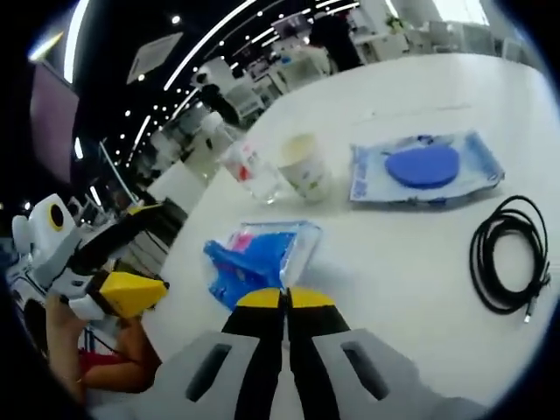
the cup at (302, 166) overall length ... 9.4 centimeters
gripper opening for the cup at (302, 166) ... 5.2 centimeters
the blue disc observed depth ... 17.1 centimeters
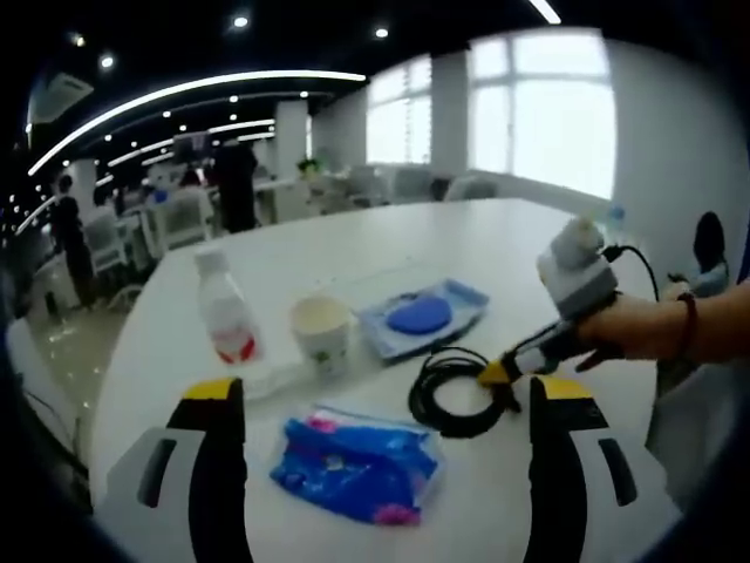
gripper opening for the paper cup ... 5.4 centimeters
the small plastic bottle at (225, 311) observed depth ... 18.6 centimeters
